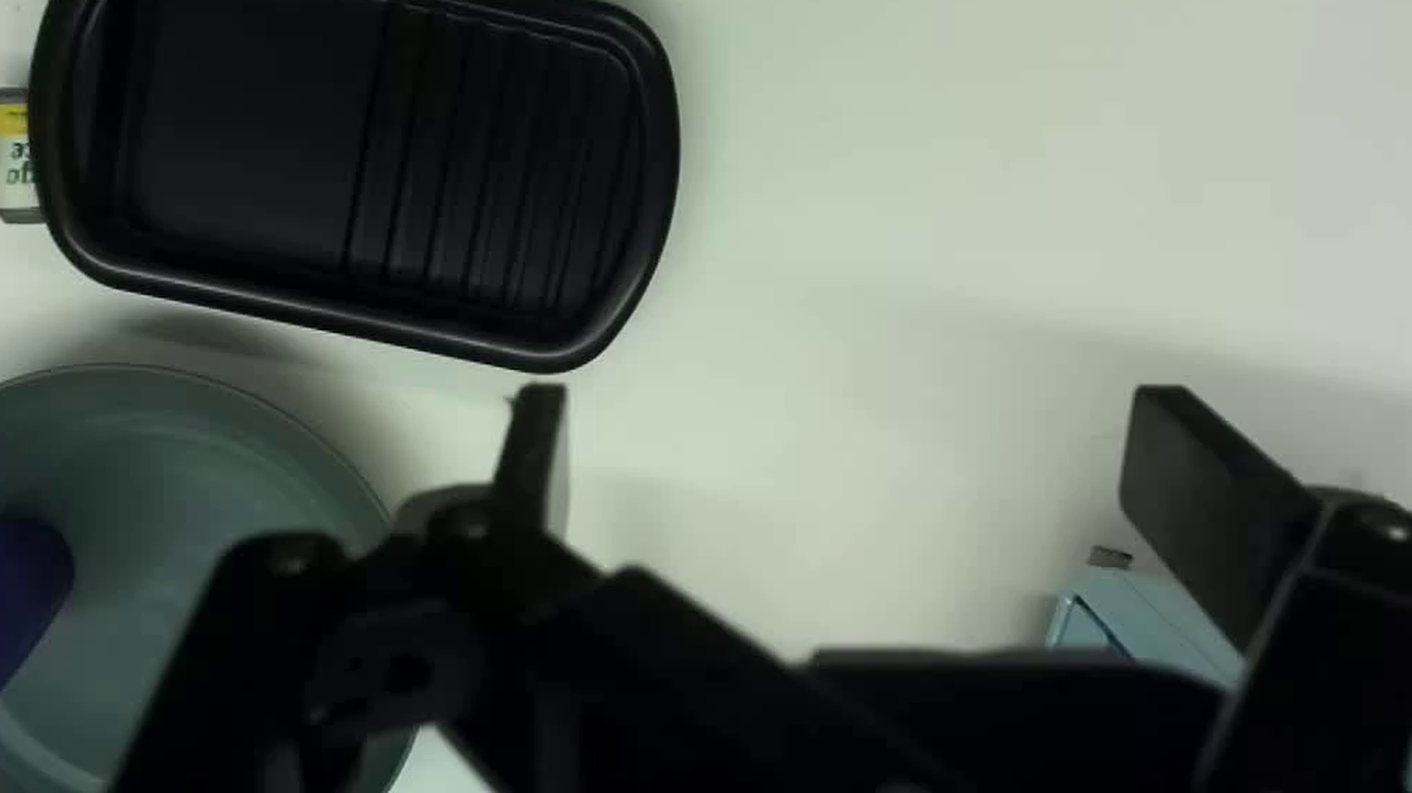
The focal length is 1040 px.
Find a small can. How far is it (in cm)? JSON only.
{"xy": [7, 103], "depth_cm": 41.4}
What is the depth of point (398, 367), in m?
0.460
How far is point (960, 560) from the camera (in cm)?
48.1
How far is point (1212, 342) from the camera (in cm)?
46.3
